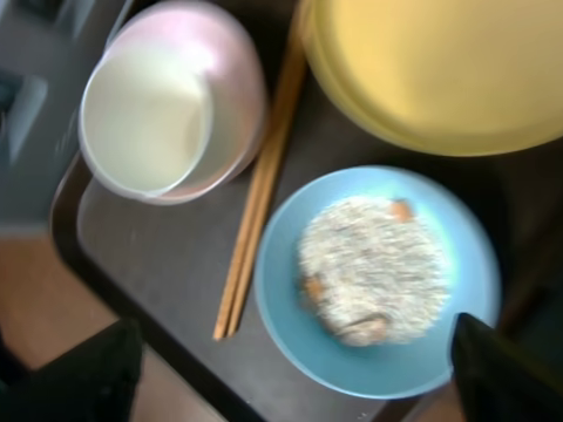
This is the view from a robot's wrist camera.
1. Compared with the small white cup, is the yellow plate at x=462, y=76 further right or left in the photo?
Right.
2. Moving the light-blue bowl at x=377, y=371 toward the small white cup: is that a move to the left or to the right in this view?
Left.
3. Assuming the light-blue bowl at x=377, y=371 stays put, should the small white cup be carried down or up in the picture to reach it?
Down.
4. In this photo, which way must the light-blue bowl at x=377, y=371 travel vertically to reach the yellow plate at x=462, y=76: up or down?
Up.
